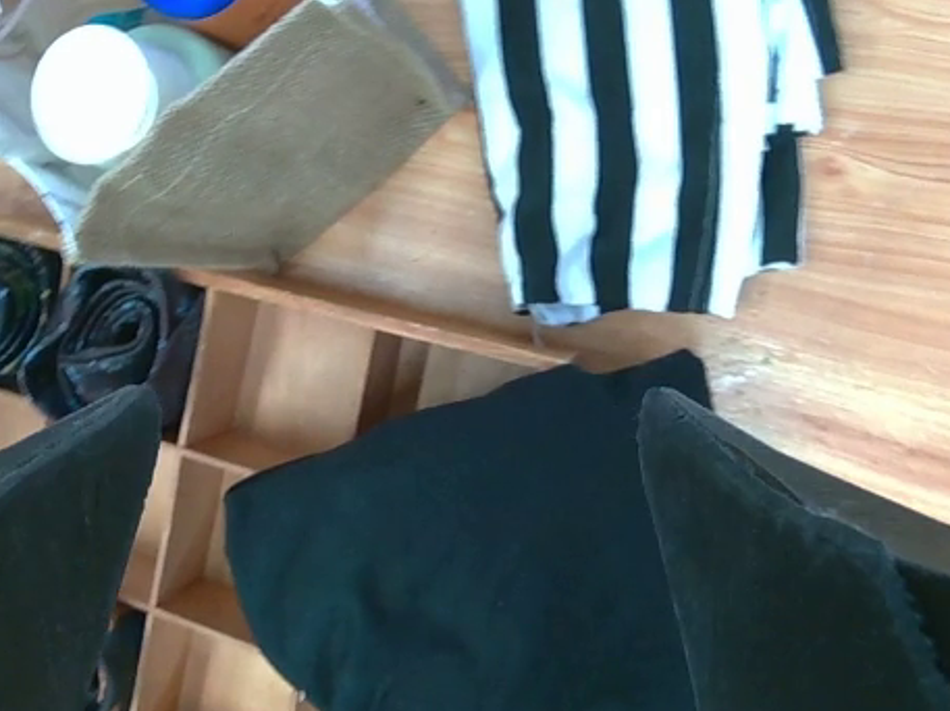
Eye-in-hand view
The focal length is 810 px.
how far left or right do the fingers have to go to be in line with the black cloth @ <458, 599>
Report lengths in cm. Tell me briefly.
Best guess: 1.7 cm right.
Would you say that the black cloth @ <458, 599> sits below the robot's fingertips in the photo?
Yes.
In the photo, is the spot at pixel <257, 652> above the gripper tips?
No.
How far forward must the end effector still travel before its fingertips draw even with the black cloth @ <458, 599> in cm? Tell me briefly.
2.9 cm along the approach axis.
